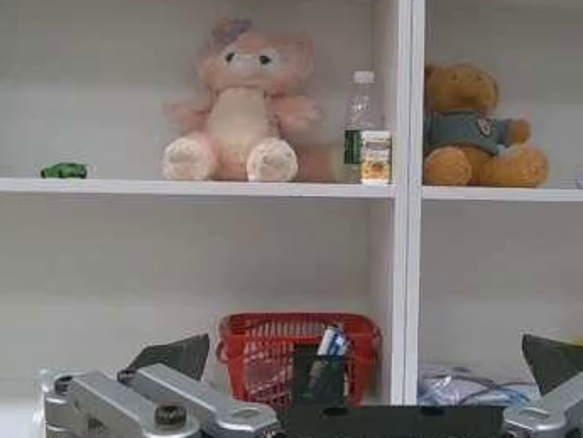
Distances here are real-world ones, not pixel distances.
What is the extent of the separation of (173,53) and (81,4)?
6.82 inches

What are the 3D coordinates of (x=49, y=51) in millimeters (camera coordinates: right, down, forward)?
(-411, -286, 1143)

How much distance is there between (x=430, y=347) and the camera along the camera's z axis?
120.6cm

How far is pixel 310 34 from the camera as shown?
45.62 inches

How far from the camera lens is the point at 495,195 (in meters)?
0.958

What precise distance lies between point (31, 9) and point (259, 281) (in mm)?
608

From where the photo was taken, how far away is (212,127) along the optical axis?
1041 millimetres

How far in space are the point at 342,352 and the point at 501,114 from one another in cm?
55.6

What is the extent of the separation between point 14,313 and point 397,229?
68.0cm

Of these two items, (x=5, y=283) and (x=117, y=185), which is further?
(x=5, y=283)

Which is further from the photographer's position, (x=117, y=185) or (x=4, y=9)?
(x=4, y=9)

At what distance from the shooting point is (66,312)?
117.0 centimetres

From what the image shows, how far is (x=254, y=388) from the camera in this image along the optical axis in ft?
3.352

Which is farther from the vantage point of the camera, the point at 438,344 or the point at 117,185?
the point at 438,344

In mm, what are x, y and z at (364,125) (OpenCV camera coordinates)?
(115, -146, 1029)

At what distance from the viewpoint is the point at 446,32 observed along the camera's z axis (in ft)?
3.841

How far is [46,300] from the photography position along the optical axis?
3.831 feet

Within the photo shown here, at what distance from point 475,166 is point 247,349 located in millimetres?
460

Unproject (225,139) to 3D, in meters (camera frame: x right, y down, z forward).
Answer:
(-0.100, -0.123, 1.024)

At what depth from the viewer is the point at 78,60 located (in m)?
1.146

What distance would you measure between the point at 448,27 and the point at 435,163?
1.121 ft
